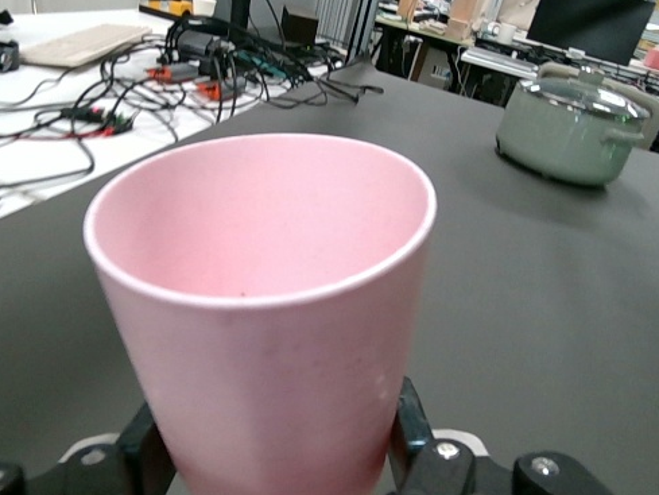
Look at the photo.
Not the length, the width: how wide is the pot? Tell me briefly.
About 22.9 cm.
Give the depth of the pink cup relative to the camera. Tell me briefly.
Roughly 14.5 cm.
